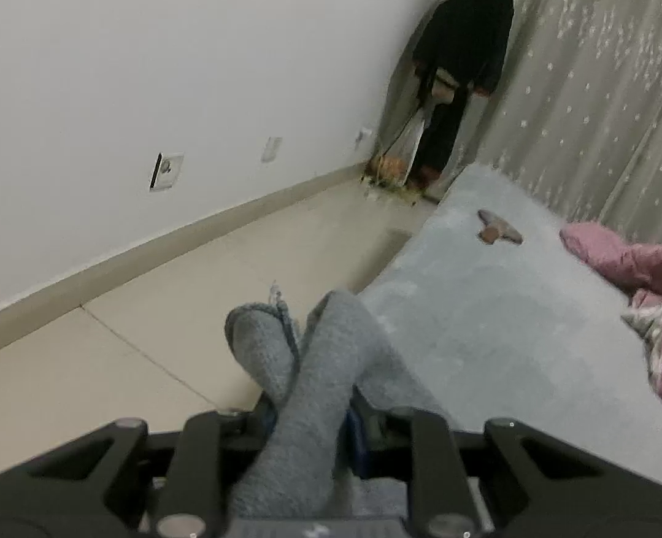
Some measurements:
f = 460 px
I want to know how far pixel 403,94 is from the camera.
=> Roughly 246.0 centimeters.
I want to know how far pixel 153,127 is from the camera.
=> Roughly 92.7 centimeters.
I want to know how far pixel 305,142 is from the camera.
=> Roughly 172.6 centimeters.
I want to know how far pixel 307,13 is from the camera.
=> Roughly 123.3 centimeters.
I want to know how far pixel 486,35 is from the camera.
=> Roughly 200.0 centimeters.
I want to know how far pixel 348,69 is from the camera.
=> Roughly 172.8 centimeters.
